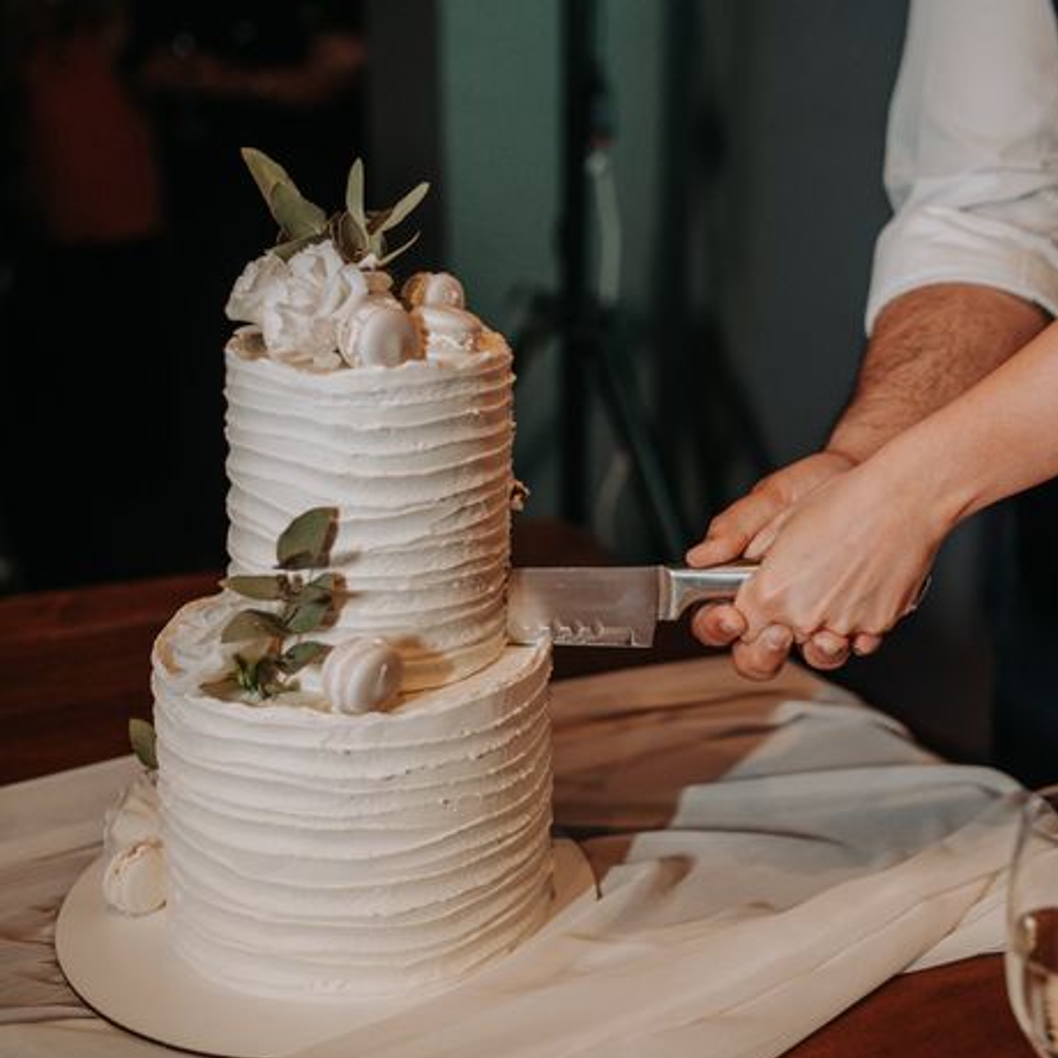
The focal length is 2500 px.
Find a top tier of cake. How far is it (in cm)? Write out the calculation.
Location: (383, 494)
Endpoints: (240, 342), (499, 651)
Span in the image = sqrt((499 - 240)^2 + (651 - 342)^2) = 403 px
Physical span: about 20.9 cm
Distance = focal length * physical span / span in the image = 2500 * 20.9 / 403 = 129.7 cm
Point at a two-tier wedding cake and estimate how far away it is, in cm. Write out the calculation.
Location: (346, 641)
Endpoints: (333, 994), (360, 171)
Span in the image = sqrt((360 - 333)^2 + (994 - 171)^2) = 823 px
Physical span: about 42.9 cm
Distance = focal length * physical span / span in the image = 2500 * 42.9 / 823 = 130.3 cm
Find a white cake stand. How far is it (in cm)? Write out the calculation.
Location: (203, 1006)
Endpoints: (74, 987), (591, 895)
Span in the image = sqrt((591 - 74)^2 + (987 - 895)^2) = 525 px
Physical span: about 27.7 cm
Distance = focal length * physical span / span in the image = 2500 * 27.7 / 525 = 131.9 cm
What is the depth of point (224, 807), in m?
1.299
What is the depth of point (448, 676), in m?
1.339
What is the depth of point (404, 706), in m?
1.304
